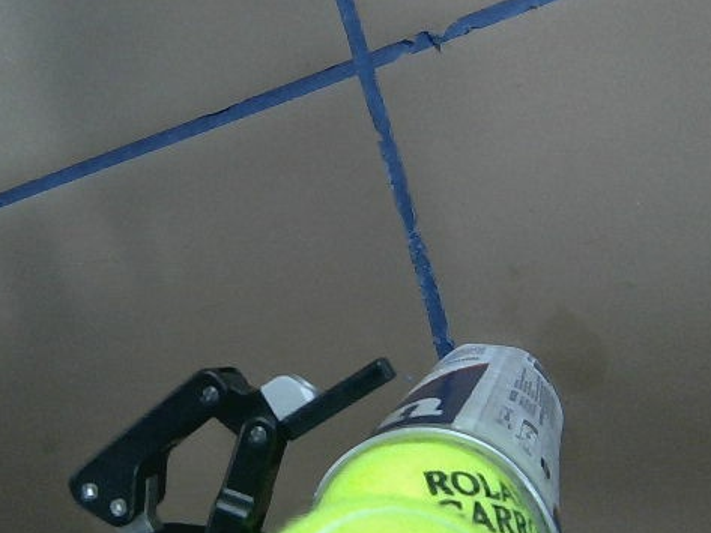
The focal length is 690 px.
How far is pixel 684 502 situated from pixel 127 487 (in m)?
0.31

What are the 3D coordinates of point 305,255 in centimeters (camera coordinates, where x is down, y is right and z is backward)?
(-0.7, -3.1, -42.8)

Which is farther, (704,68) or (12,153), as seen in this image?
(12,153)

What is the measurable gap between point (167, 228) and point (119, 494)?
10.14 inches

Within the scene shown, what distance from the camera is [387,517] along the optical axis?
15.1 cm

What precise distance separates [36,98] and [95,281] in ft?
0.43

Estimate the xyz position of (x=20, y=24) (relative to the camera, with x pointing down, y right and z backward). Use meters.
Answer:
(-0.166, -0.230, -0.466)

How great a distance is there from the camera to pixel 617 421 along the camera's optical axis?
1.281 feet

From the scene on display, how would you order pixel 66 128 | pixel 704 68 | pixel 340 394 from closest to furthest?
pixel 340 394
pixel 704 68
pixel 66 128

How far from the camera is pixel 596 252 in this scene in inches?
15.24

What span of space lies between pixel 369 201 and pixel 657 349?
0.18m

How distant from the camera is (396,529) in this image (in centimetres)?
14.7

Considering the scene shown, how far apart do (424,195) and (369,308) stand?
0.247 ft

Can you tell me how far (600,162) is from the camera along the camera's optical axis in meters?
0.38

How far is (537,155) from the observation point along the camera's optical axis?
39.1 centimetres

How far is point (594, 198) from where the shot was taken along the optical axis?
15.16 inches

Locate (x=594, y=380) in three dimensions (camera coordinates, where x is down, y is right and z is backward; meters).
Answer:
(0.063, 0.132, -0.392)

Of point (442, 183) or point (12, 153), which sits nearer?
point (442, 183)

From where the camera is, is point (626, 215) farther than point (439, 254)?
No

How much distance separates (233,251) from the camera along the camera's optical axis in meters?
0.44

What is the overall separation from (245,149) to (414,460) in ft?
0.92

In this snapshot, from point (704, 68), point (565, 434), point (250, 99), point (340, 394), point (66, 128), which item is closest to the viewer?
point (340, 394)

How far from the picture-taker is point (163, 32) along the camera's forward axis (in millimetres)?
440
